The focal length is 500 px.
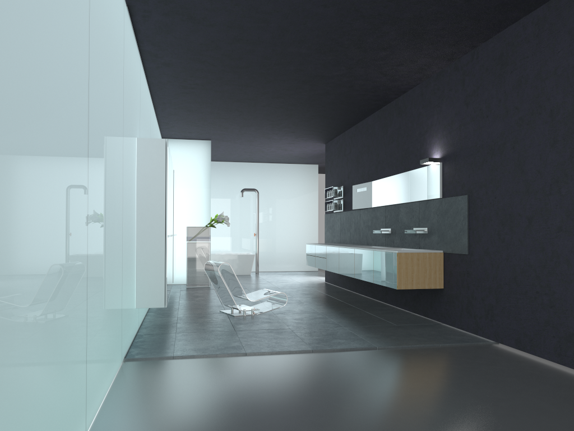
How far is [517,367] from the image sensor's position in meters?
5.05

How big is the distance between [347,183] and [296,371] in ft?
24.5

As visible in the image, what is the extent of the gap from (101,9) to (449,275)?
5.60 m

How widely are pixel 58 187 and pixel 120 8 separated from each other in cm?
307

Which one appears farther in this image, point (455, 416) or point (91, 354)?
point (455, 416)

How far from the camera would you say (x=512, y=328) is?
19.0ft

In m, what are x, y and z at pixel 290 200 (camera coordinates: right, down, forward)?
(0.13, -0.92, 17.41)

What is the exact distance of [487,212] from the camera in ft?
20.6

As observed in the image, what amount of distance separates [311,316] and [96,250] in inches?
193

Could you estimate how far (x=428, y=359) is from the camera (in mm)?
5359

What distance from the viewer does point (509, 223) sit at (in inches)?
231

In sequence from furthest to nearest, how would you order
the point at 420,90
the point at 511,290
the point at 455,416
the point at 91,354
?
1. the point at 420,90
2. the point at 511,290
3. the point at 455,416
4. the point at 91,354

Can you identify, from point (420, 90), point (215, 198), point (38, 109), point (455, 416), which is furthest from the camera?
point (215, 198)

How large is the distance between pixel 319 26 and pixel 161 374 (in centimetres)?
426

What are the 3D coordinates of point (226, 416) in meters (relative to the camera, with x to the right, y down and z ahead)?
(-0.45, 1.40, 3.67)

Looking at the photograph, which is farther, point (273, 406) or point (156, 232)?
point (156, 232)

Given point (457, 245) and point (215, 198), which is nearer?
point (457, 245)

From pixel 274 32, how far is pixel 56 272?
4.53 m

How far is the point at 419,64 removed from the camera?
723 cm

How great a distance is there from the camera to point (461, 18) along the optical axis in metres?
5.68

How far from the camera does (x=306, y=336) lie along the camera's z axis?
644 cm

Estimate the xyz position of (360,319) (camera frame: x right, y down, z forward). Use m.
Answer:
(1.14, 1.45, 7.76)

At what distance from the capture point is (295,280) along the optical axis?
14.0 meters
